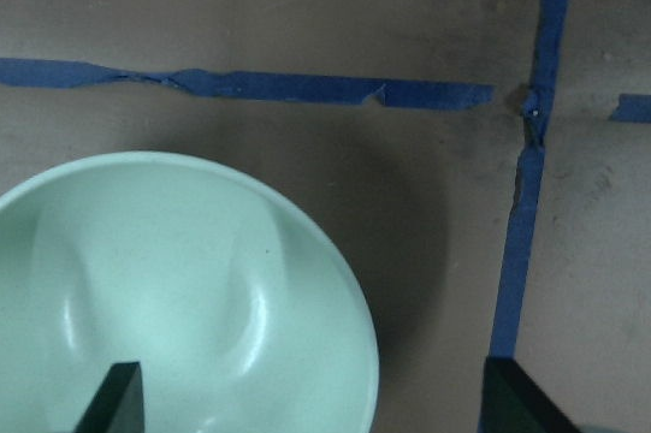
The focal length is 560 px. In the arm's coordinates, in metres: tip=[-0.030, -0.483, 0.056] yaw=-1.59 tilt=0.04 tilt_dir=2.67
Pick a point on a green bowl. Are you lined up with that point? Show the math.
Green bowl: at (171, 262)
Going straight down, the gripper lands at: (305, 324)
Offset right in the picture: about -0.049 m
Offset up in the picture: about 0.018 m
Picture right, in the arm's axes = (cos(yaw), sin(yaw)) = (cos(-1.59), sin(-1.59)) = (-0.019, -1.000)
Picture up, in the arm's axes = (-sin(yaw), cos(yaw)) = (1.000, -0.019)
Move = offset right * picture right + offset up * picture up = -0.049 * (-0.019, -1.000) + 0.018 * (1.000, -0.019) = (0.019, 0.049) m
New position = tip + move = (-0.030, -0.483) + (0.019, 0.049) = (-0.011, -0.434) m
Distance to move = sqrt(0.019^2 + 0.049^2) = 0.053 m
Lined up (within 0.02 m)? 0.053 >= 0.02, so no
